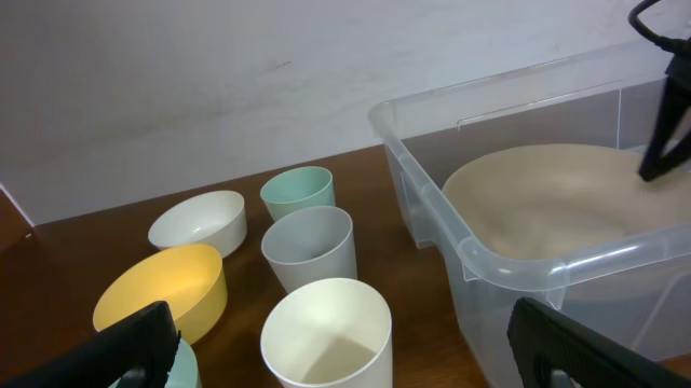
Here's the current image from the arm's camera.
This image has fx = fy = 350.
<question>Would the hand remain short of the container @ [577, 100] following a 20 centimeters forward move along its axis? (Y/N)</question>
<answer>Y</answer>
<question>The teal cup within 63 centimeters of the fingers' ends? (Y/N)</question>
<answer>Y</answer>
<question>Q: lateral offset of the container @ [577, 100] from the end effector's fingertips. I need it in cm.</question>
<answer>right: 25.9</answer>
